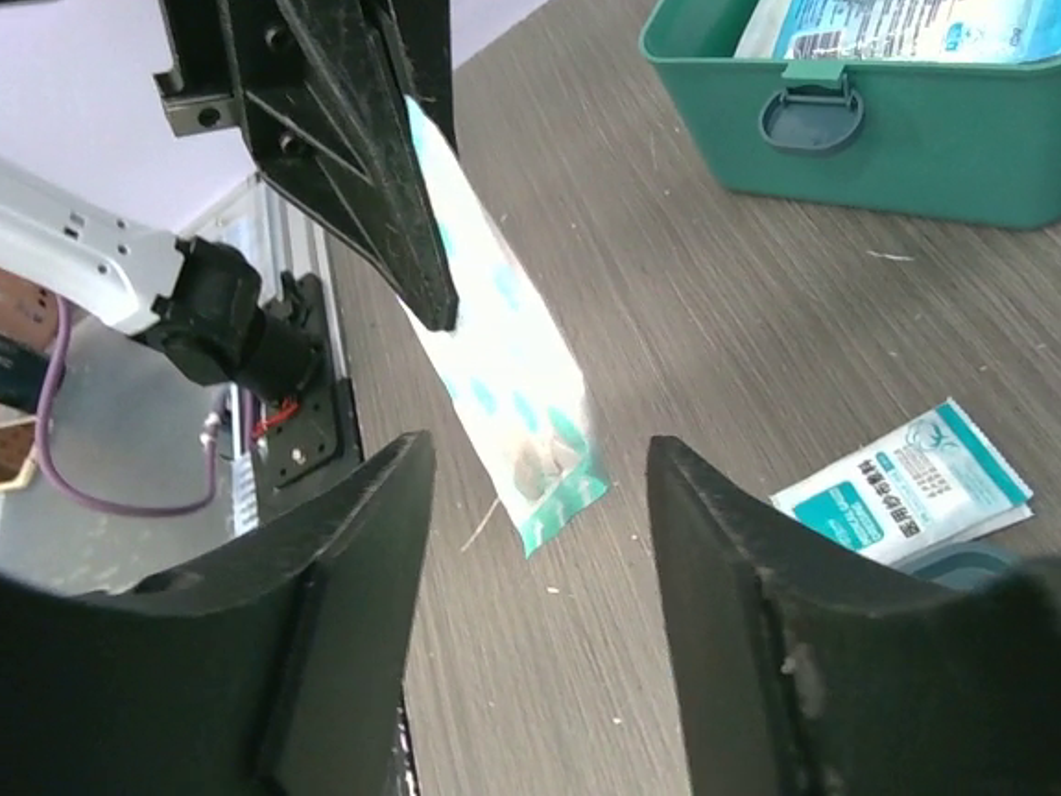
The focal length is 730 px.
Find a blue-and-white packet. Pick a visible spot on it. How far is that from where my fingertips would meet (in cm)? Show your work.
Where the fingertips would meet: pixel (538, 448), depth ≈ 14.9 cm
Blue-and-white packet: pixel (930, 486), depth ≈ 33.6 cm
Forward = object depth - fingertip depth = 33.6 - 14.9 = 18.7 cm
Right of the fingertips ≈ 18.0 cm
Down from the fingertips ≈ 4.1 cm
Distance = √(forward² + right² + down²) = √(18.7² + 18.0² + 4.1²) = 26.3 cm
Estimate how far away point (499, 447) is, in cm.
17.1
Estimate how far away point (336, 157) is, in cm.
17.7
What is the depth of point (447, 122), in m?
0.17
